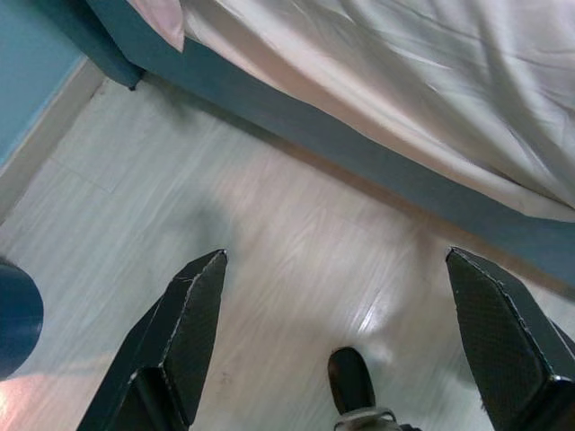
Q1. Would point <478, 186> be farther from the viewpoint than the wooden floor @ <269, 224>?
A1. no

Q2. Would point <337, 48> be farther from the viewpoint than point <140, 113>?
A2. no

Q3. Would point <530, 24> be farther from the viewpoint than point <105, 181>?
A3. no

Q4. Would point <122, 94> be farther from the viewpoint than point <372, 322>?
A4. yes

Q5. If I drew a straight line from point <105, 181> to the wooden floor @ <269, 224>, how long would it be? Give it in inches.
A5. 13.9

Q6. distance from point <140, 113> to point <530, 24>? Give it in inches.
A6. 28.6

